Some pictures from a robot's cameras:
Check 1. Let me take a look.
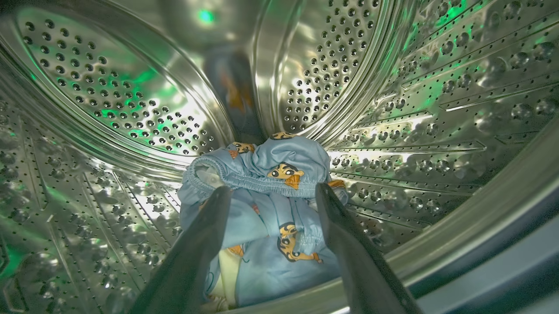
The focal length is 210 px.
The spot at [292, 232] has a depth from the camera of 6.7 inches.
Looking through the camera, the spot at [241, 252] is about 6.8 inches away.
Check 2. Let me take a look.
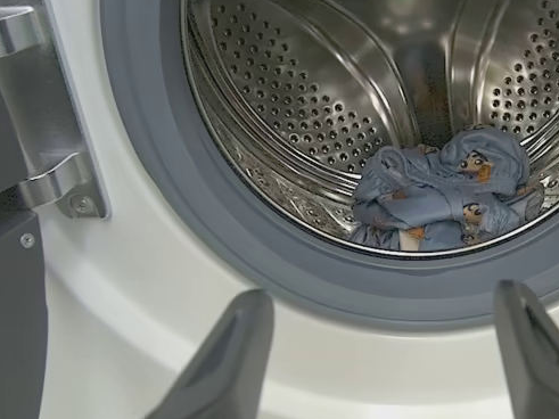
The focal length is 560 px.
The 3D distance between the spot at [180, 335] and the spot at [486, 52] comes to 16.7 inches.
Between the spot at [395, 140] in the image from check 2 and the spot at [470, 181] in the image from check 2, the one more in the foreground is the spot at [470, 181] in the image from check 2.
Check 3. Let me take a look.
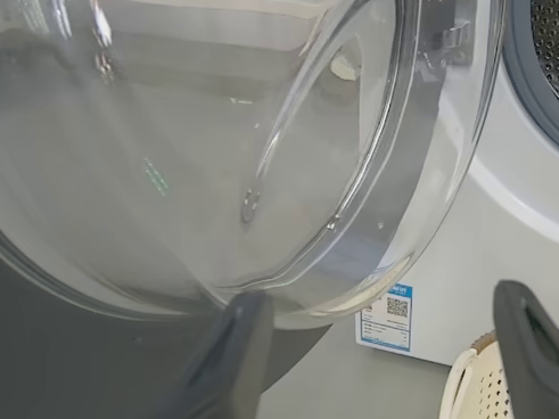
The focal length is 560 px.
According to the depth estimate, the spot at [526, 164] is 19.3 inches from the camera.
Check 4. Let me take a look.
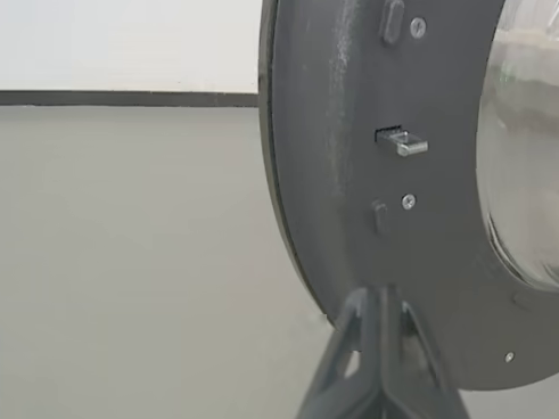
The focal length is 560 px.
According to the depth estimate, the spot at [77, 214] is 43.3 inches from the camera.
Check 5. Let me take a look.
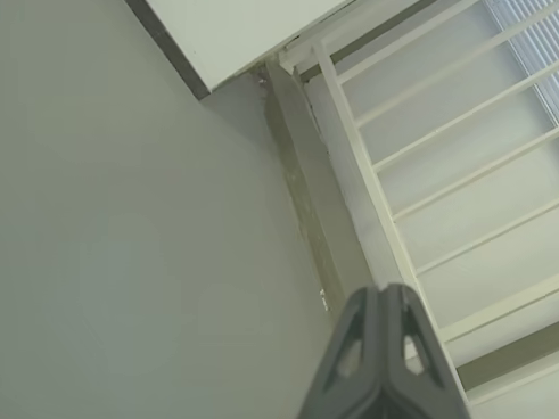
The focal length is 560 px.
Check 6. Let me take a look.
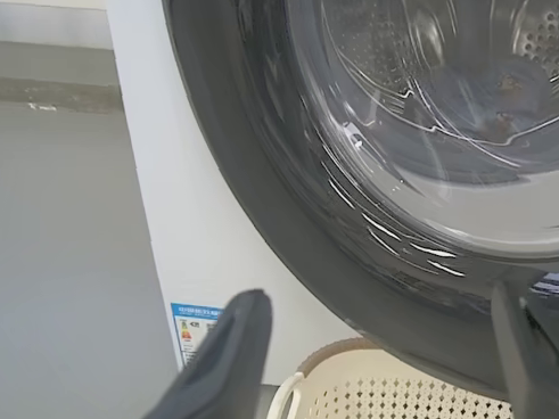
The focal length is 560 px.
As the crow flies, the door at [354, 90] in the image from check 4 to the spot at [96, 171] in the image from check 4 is 44.7 inches.
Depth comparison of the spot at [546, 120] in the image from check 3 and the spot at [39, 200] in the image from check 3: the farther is the spot at [546, 120] in the image from check 3.
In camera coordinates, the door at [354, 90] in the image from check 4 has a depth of 7.8 inches.
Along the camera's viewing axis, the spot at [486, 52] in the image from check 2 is 22.3 inches out.
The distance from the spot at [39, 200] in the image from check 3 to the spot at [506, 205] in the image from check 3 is 16.6 inches.
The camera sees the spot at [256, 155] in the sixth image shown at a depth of 17.8 inches.
